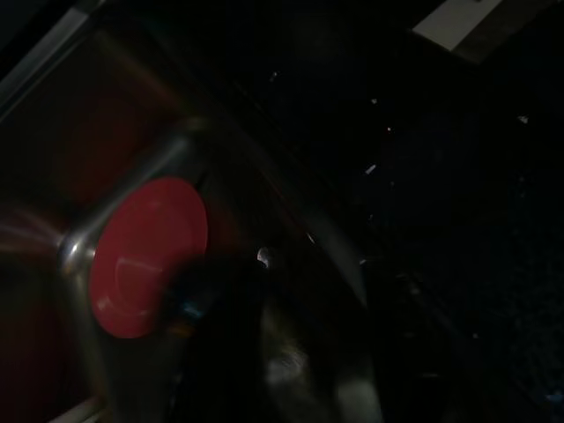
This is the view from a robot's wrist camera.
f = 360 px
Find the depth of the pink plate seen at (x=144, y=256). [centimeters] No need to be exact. Looks like 43cm.
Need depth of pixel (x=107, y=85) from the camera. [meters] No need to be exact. Close to 0.41m.
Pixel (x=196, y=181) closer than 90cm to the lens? yes
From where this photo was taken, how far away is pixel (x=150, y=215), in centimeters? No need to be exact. It's roughly 45cm from the lens.
